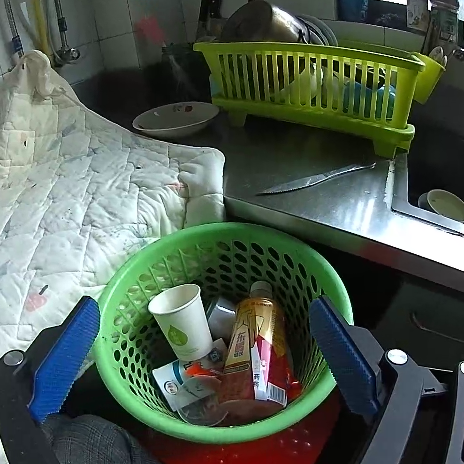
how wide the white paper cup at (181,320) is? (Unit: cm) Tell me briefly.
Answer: Somewhere near 5.7 cm.
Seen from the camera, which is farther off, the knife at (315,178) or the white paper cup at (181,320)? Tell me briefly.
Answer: The knife is further away.
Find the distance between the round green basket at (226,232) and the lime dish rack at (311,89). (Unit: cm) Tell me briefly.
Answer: My estimate is 28.7 cm.
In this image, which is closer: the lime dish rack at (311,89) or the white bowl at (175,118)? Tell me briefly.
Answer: The lime dish rack, by the look of it.
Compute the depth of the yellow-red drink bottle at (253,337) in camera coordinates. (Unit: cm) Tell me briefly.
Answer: Maybe 30.2 cm.
